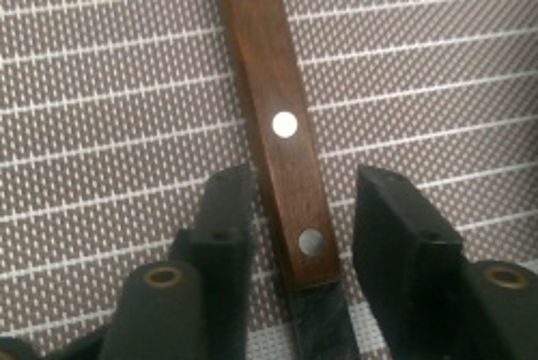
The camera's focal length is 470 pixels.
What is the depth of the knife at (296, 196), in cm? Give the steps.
Real span: about 1.3 cm
Edge pixels: (266, 204), (322, 191)
Span in the image = sqrt((322 - 266)^2 + (204 - 191)^2) = 57 px
Depth = focal length * real span / span in the image = 470 * 1.3 / 57 = 10.7 cm
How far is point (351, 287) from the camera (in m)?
0.113
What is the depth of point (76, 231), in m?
0.108
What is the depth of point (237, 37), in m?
0.112
